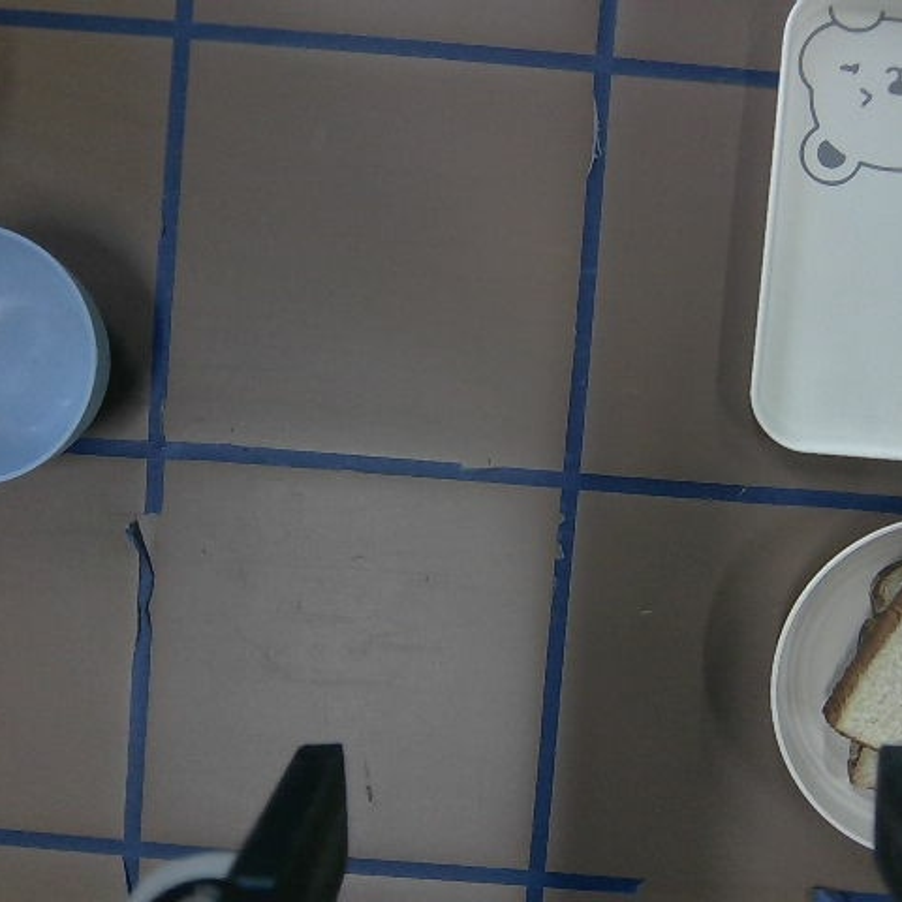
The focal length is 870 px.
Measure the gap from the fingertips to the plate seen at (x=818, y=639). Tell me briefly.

approx 377mm

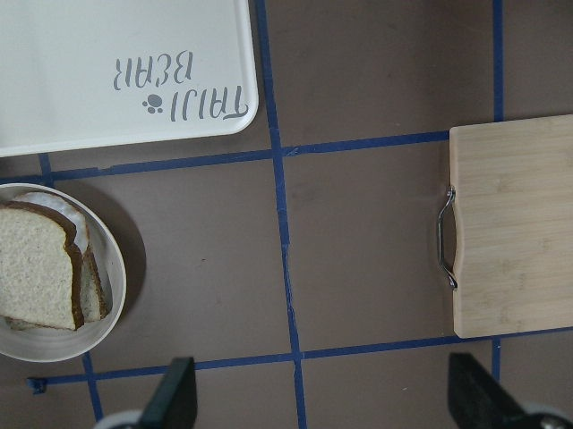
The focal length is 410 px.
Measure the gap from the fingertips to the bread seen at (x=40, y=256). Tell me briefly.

approx 359mm

